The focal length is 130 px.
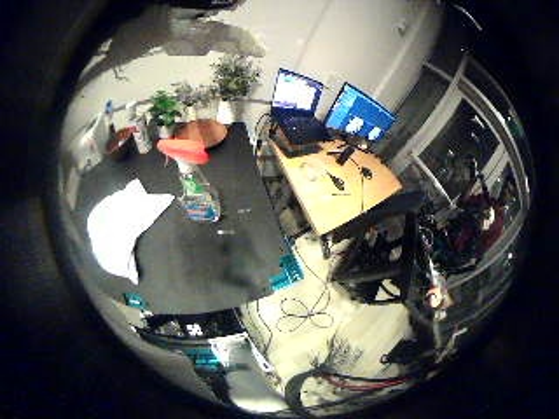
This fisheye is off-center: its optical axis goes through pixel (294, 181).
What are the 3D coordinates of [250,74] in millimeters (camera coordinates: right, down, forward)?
(-232, -515, 527)

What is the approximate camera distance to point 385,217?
0.623 m

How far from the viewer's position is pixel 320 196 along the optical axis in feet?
2.042

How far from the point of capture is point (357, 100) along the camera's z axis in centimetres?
86.0

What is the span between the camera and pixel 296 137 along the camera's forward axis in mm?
637

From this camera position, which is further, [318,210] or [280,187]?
[280,187]

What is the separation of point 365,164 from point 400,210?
2.017 feet

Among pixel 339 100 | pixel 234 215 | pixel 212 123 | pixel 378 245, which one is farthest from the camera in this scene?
pixel 378 245

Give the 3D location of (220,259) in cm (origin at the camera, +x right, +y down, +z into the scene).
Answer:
(-21.3, 23.1, 29.6)

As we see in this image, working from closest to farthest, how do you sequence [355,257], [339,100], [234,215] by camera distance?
[234,215]
[339,100]
[355,257]

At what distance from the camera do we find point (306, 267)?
42.59 inches

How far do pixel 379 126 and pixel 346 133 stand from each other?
0.475 meters

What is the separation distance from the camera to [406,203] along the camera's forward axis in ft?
1.930

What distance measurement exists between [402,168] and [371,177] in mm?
932

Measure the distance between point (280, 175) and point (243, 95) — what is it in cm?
98.4

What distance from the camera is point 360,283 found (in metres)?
0.893

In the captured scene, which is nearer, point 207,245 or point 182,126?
point 207,245

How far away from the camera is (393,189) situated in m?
1.033

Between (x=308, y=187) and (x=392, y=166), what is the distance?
4.956 feet

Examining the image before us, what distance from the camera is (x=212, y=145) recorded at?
1.686 ft

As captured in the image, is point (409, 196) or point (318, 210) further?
point (409, 196)

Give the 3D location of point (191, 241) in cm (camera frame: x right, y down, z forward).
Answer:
(-30.6, 18.8, 28.7)

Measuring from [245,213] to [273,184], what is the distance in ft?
3.768
